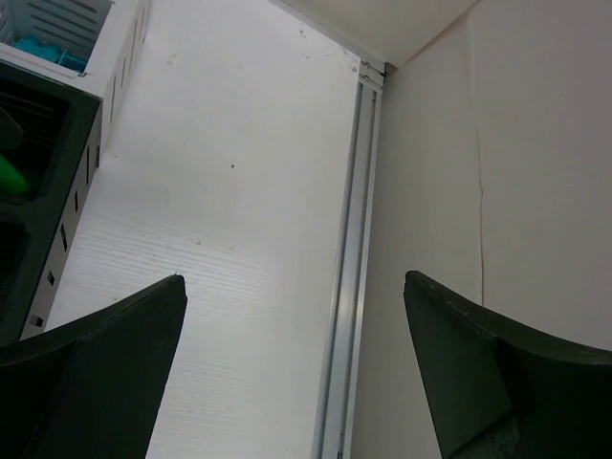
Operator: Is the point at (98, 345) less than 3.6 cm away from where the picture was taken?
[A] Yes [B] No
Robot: B
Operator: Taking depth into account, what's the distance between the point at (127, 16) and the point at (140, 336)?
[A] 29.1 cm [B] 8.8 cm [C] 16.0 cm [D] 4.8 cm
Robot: A
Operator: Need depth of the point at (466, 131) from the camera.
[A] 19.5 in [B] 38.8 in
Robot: A
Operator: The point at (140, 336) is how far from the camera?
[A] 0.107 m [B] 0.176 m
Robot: A
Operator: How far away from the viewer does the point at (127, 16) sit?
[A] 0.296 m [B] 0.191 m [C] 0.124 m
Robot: A
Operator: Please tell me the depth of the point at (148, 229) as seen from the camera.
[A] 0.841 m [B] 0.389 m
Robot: B
